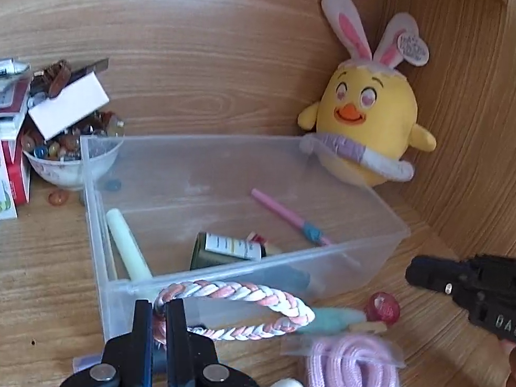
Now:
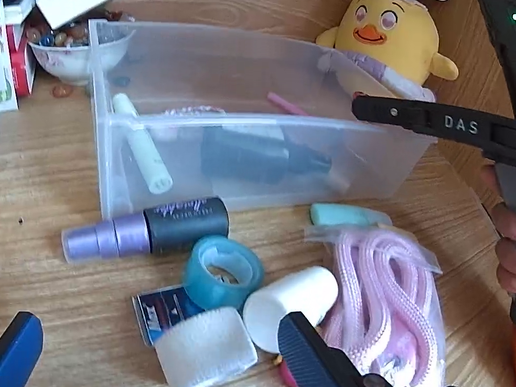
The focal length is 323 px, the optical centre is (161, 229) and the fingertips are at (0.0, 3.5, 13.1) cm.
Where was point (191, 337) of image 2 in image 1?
out of view
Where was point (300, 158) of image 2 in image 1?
[280, 277]
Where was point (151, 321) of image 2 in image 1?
out of view
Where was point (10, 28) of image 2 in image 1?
[6, 143]
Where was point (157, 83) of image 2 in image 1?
[146, 185]
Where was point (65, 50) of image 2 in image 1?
[59, 164]
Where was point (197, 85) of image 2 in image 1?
[185, 186]
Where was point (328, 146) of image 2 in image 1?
[305, 265]
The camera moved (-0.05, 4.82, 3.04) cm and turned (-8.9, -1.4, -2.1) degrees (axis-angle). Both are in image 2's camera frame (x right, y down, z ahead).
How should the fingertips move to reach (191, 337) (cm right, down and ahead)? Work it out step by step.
In image 1: out of view, so can't triangulate
Depth by eye: about 11.6 cm
Right of the camera = (x - centre x) * depth / focal length = (191 - 161) * 11.6 / 323 = 1.1 cm
Down from the camera = (y - centre y) * depth / focal length = (337 - 229) * 11.6 / 323 = 3.9 cm
From the fingertips = (right, down, depth) - fingertips = (1.1, 3.9, 11.6) - (0.0, 3.5, 13.1) = (1.1, 0.4, -1.5) cm
Between the fingers? yes
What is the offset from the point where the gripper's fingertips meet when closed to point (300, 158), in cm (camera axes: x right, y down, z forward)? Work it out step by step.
In image 1: (280, 277)
Lens distortion: too large to triangulate
Depth by eye: about 17.2 cm
Right of the camera: about 8.1 cm
Down from the camera: about -4.1 cm
From the fingertips = (right, down, depth) - fingertips = (8.1, -4.1, 17.2) - (0.0, 3.5, 13.1) = (8.1, -7.6, 4.1) cm
Between the fingers? no
